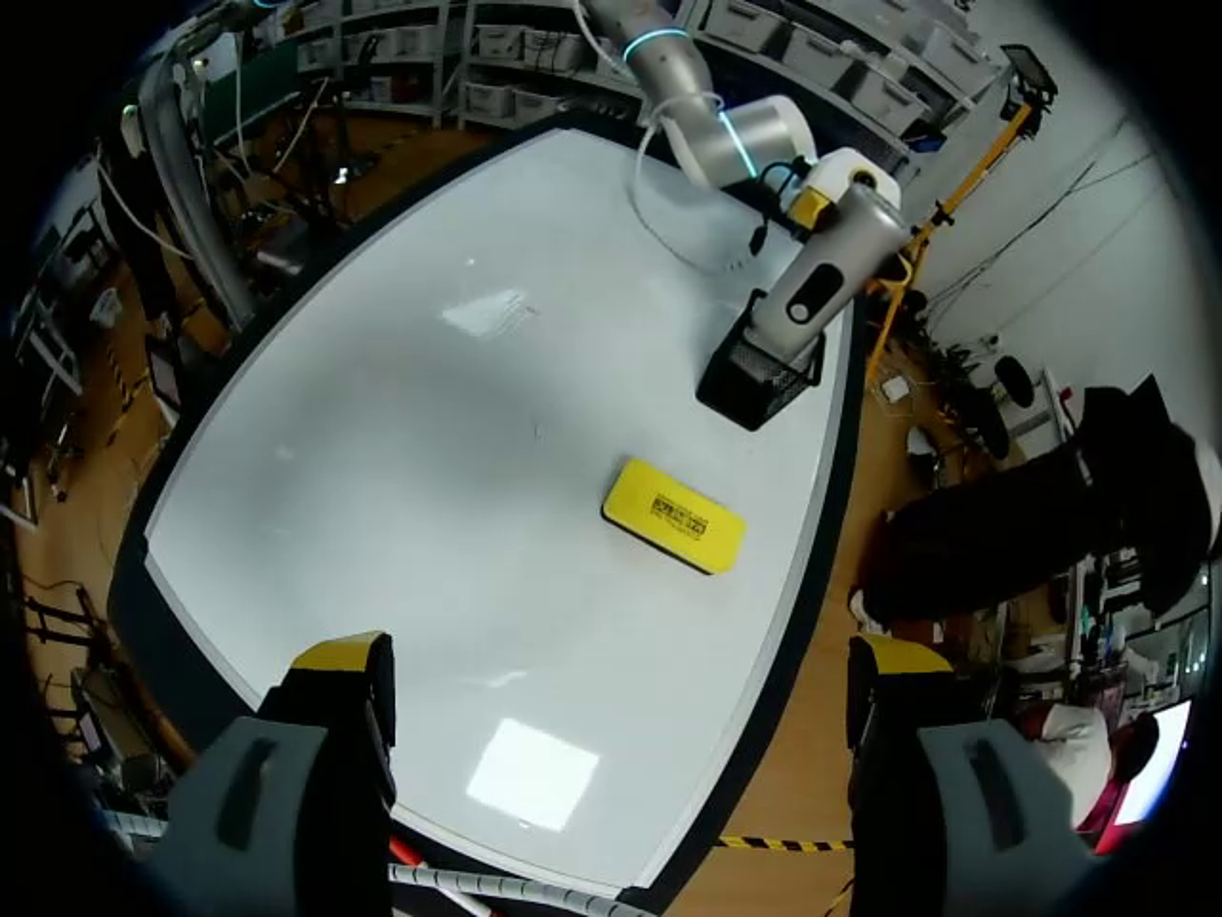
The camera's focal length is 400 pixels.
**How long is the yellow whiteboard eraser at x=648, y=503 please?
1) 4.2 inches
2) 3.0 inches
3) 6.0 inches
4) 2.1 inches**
1)

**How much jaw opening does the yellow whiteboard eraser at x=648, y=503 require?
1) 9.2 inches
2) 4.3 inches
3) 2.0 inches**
3)

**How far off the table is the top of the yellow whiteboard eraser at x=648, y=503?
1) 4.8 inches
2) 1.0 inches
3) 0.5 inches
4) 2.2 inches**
2)

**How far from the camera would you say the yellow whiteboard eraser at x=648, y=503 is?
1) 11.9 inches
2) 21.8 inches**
1)

